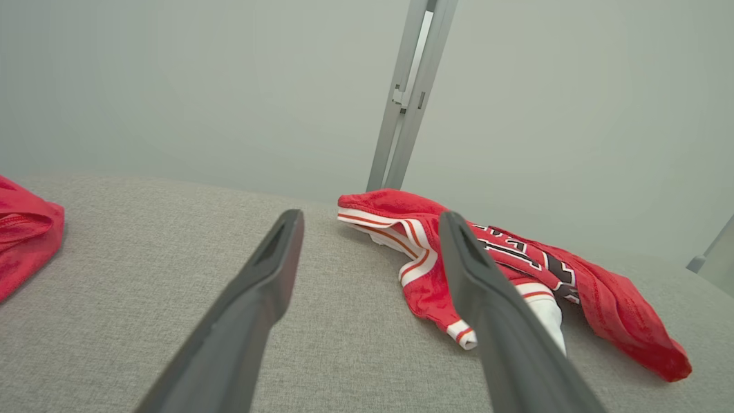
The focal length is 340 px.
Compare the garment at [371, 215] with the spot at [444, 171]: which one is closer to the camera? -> The garment at [371, 215].
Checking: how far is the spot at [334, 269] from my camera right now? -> Around 33.5 cm.
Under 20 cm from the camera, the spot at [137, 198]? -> No.
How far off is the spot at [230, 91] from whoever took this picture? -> Around 66.6 cm.
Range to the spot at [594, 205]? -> Around 86.2 cm.
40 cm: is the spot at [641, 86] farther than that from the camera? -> Yes.
